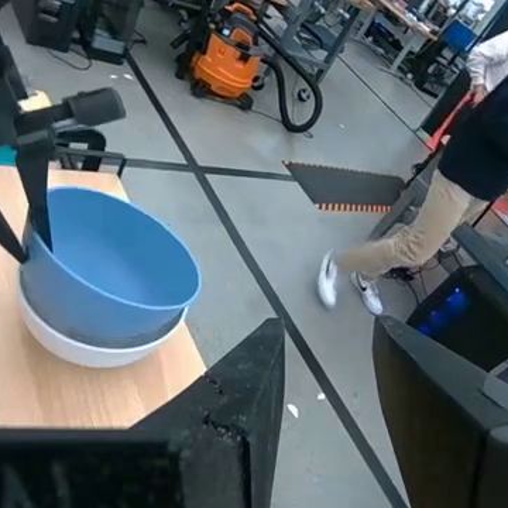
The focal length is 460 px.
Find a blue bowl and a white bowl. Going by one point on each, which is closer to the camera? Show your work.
Blue bowl: at (116, 254), depth ≈ 42.9 cm
White bowl: at (85, 354), depth ≈ 36.4 cm
Comparison: 36.4 < 42.9
Answer: white bowl
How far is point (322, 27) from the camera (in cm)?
420.1
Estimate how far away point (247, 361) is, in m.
0.08
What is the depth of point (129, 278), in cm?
43.0
